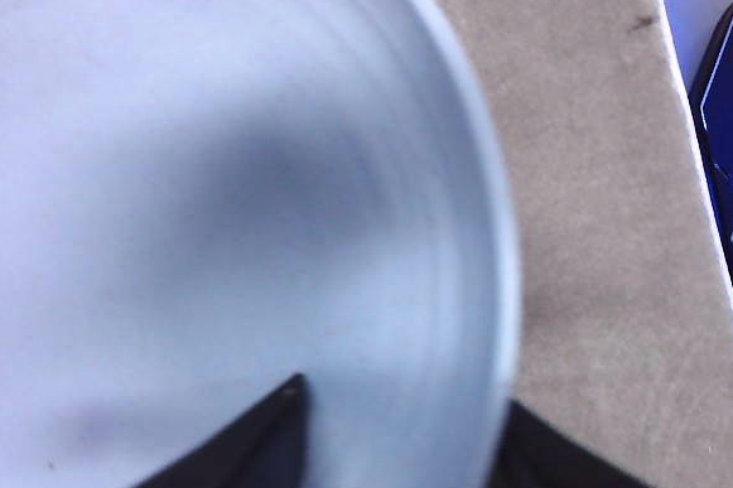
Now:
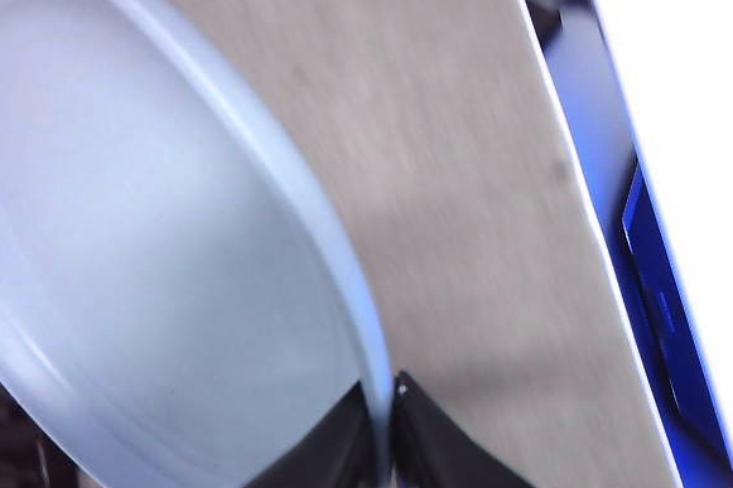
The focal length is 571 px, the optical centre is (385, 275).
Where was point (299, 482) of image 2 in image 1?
on the gripper
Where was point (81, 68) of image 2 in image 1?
out of view
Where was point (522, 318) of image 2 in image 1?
[590, 198]
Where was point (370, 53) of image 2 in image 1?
out of view
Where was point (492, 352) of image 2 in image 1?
[554, 235]
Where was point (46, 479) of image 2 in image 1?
hidden
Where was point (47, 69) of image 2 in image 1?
out of view
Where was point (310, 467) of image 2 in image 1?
on the gripper
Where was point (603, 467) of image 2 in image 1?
[668, 354]
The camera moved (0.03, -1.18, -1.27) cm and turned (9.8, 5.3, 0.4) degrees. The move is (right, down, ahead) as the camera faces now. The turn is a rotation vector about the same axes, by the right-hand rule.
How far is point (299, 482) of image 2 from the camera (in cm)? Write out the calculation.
Match in image 1: it moves with the camera, so can't triangulate
Estimated depth: about 8.3 cm
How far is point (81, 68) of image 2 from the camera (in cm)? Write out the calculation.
Match in image 1: out of view, so can't triangulate
Estimated depth: about 14.0 cm
